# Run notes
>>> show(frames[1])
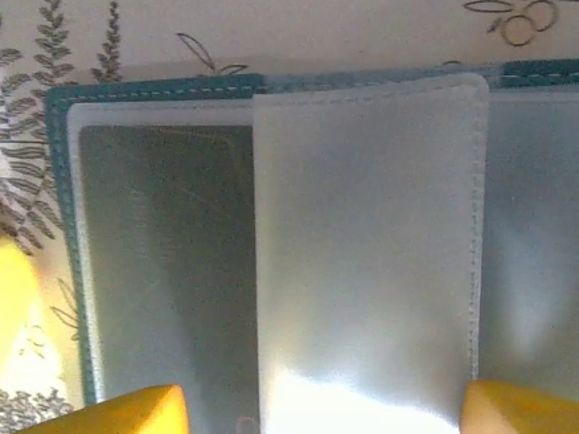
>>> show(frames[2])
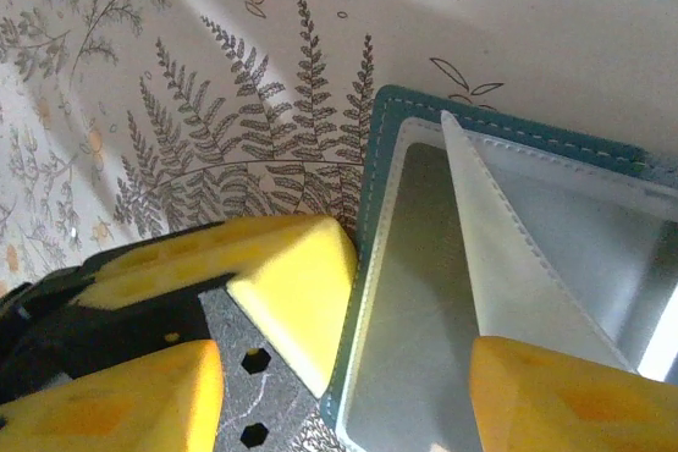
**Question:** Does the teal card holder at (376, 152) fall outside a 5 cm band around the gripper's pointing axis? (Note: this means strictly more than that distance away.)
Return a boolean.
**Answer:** false

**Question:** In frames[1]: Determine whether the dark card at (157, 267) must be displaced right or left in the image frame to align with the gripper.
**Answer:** right

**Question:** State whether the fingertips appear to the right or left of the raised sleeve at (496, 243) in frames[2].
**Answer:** left

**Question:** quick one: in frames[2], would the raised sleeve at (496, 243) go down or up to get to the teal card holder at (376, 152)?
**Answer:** up

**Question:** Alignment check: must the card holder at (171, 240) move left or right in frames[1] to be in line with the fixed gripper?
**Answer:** right

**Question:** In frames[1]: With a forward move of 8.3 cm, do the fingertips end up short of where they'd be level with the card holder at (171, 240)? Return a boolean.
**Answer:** false

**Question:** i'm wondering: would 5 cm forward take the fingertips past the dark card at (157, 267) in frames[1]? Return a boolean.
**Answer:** true

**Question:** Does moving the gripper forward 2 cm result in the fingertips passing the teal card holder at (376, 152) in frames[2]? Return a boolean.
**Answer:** false

